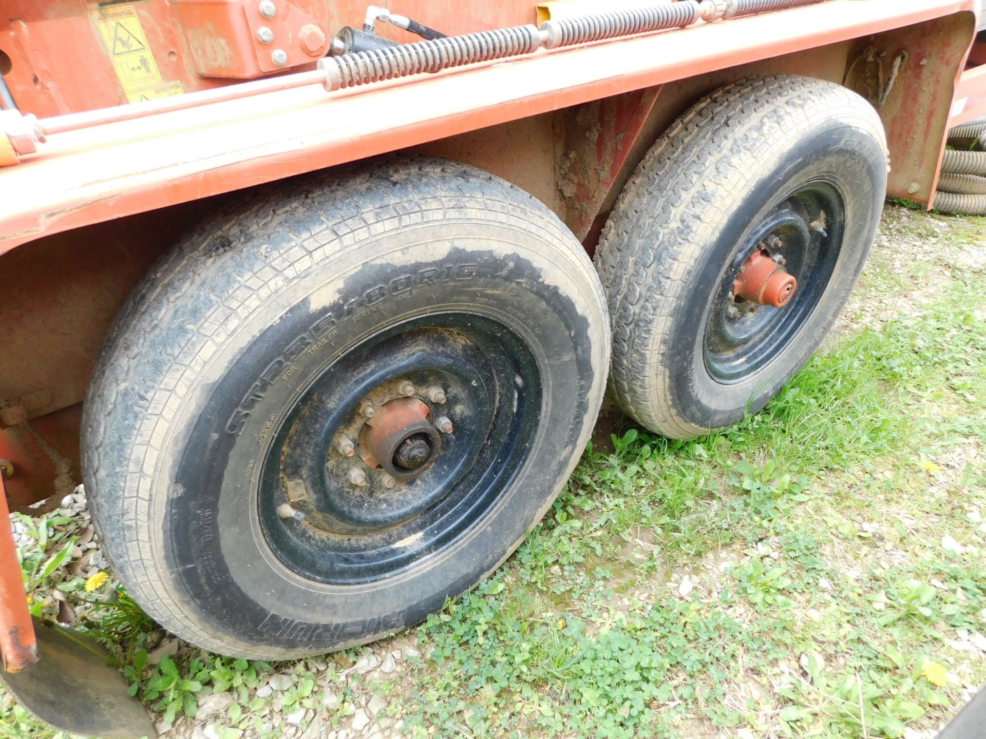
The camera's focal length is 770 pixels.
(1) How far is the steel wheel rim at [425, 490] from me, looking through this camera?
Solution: Roughly 46.8 inches
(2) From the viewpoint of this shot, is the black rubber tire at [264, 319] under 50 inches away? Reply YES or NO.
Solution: YES
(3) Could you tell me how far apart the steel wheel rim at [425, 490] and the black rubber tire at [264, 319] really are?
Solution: Roughly 17.7 inches
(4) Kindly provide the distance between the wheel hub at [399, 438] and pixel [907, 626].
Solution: Roughly 32.2 inches
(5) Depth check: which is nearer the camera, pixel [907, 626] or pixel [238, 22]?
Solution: Pixel [238, 22]
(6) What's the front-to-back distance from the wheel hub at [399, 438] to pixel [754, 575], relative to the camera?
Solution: Roughly 7.0 inches
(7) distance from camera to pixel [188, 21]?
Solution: Roughly 37.3 inches
